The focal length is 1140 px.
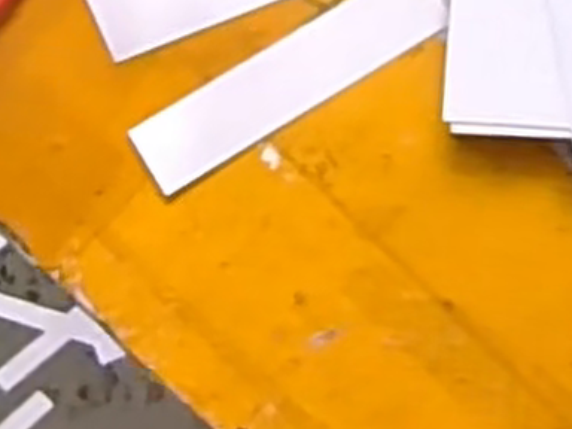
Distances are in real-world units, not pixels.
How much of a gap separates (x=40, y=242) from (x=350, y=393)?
0.296 ft

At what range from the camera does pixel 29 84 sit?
28.8cm

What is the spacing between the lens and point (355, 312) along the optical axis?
0.993 feet

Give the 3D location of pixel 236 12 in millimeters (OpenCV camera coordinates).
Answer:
(-13, -52, 294)

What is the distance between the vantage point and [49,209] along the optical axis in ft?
0.952

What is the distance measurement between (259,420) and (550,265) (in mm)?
87

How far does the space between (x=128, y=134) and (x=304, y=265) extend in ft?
0.188

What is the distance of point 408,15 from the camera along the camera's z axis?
0.981ft

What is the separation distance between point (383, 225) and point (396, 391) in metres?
0.044

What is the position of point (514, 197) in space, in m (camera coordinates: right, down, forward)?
(0.060, -0.005, 0.305)

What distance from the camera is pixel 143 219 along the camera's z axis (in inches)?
11.60

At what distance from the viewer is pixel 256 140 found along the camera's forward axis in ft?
0.971

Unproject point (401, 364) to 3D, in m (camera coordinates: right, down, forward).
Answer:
(0.030, 0.039, 0.305)

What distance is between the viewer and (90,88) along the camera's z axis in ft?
0.951

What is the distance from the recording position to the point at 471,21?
29.2 cm

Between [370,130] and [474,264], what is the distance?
4.5cm

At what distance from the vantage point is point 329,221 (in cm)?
30.1

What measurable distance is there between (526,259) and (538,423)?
4.4cm
